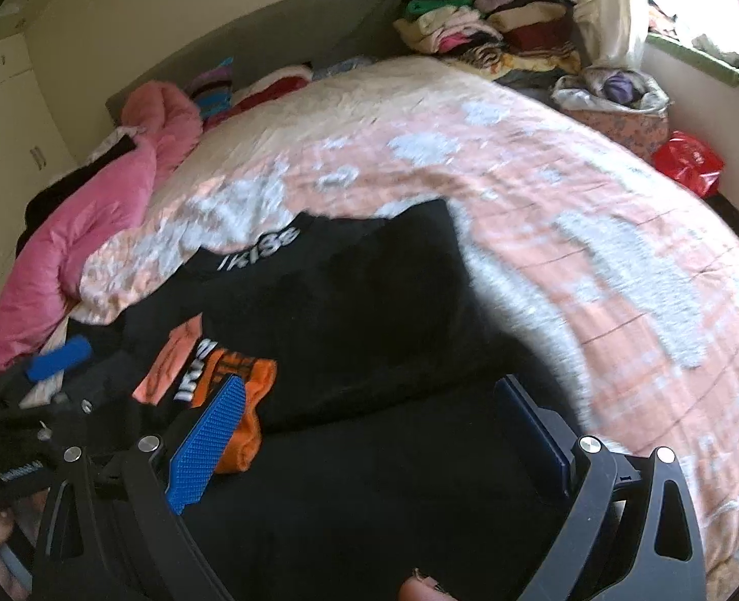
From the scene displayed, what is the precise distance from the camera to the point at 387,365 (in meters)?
0.188

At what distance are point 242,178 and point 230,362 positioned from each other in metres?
0.449

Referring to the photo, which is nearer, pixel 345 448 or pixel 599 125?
pixel 345 448

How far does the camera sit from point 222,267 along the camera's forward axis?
303 mm

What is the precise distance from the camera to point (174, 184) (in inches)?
29.06

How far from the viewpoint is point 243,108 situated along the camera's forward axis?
132.2cm

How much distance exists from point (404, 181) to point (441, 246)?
0.531 ft

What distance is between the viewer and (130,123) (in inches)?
45.20

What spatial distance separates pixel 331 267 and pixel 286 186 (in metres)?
0.236

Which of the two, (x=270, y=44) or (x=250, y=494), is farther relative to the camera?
(x=270, y=44)

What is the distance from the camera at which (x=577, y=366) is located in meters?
0.152

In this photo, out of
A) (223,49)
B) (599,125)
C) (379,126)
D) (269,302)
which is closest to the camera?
(269,302)

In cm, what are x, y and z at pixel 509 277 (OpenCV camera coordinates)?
(10.2, -1.7, 21.2)

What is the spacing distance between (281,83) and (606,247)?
1676 mm

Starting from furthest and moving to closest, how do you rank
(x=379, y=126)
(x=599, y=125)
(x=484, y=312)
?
(x=599, y=125), (x=379, y=126), (x=484, y=312)

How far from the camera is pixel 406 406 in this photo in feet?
0.554

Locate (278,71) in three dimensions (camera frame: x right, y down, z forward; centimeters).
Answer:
(-51.3, -127.9, 135.0)

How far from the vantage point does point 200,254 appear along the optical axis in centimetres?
32.0

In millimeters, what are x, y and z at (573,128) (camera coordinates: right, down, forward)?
(329, -273, 366)

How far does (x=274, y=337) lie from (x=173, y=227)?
15.91 inches

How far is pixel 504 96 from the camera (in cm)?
53.0

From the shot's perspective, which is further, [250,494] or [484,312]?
[484,312]

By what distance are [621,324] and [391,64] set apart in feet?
4.819
